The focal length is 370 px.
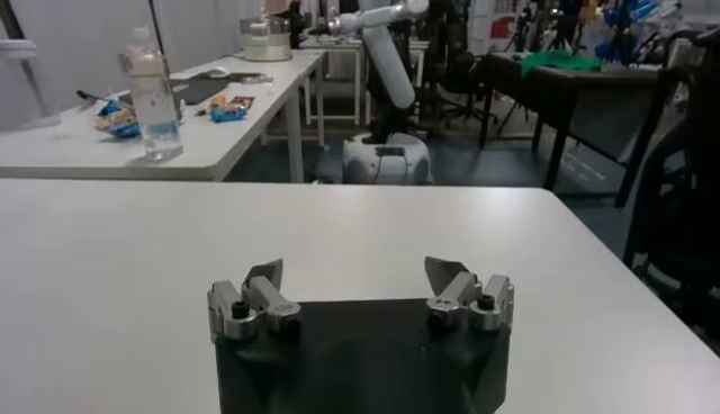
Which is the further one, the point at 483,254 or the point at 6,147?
the point at 6,147

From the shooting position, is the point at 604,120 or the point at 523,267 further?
the point at 604,120

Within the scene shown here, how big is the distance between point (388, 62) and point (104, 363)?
2.066 metres

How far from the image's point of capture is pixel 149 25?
8.766 ft

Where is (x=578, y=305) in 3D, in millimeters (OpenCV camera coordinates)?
(220, 96, 380)

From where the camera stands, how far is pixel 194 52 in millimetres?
3315

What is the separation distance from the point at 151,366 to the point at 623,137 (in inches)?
100.95

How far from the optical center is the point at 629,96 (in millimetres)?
2074

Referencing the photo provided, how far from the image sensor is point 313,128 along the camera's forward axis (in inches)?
144.70

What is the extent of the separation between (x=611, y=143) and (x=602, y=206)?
0.386 m

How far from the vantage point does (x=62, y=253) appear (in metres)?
0.454

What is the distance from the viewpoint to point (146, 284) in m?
0.406

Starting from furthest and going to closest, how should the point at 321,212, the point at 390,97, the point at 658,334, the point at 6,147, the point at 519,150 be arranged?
the point at 519,150 > the point at 390,97 > the point at 6,147 > the point at 321,212 > the point at 658,334

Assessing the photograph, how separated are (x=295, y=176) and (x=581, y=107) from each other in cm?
168.2

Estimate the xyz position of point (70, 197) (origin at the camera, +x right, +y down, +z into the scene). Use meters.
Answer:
(-0.464, -0.022, 0.584)

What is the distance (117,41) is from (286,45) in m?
1.137

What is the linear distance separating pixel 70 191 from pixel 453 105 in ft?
12.247

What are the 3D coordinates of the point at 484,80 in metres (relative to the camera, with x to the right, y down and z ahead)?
(0.938, -1.020, 2.898)

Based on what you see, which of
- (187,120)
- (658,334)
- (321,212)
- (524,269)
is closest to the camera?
(658,334)

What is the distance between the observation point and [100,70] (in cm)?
222.1

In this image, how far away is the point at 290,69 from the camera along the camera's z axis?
6.111ft

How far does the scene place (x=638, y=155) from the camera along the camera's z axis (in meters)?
2.076

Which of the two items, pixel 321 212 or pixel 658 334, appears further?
pixel 321 212
